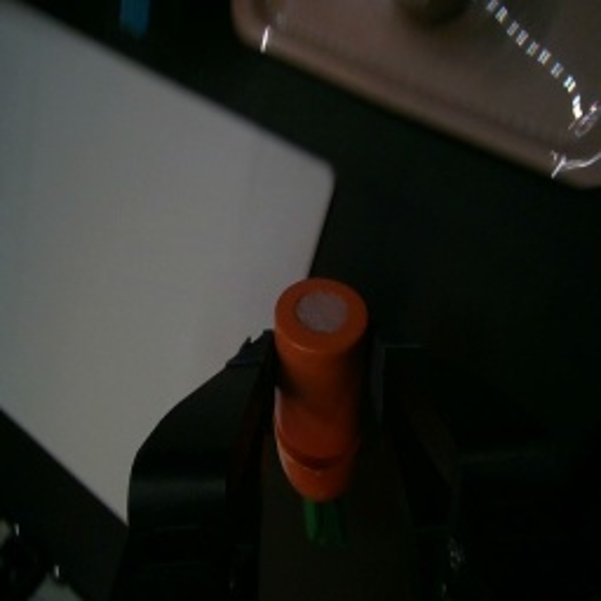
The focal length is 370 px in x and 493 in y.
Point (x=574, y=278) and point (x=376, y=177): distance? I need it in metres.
0.110 m
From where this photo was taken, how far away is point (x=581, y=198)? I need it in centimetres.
18.2 cm
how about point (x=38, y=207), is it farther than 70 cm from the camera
no
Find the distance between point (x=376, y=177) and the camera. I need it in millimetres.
221 mm
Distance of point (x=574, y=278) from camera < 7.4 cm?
no
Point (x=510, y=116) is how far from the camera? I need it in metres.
0.191 m
